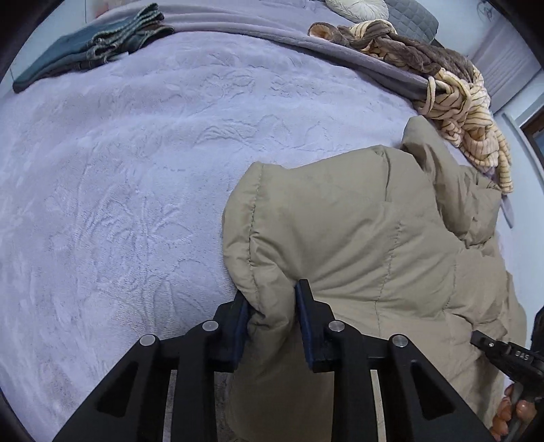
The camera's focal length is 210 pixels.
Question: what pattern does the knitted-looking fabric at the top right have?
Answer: tan and dark stripes

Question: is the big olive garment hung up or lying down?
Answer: it's lying down in a loose, crumpled heap.

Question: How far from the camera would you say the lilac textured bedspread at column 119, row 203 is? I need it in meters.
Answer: 0.114

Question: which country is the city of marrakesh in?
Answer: morocco

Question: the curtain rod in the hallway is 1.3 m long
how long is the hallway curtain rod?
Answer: 1.3 m

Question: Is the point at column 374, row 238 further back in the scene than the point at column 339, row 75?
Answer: No.

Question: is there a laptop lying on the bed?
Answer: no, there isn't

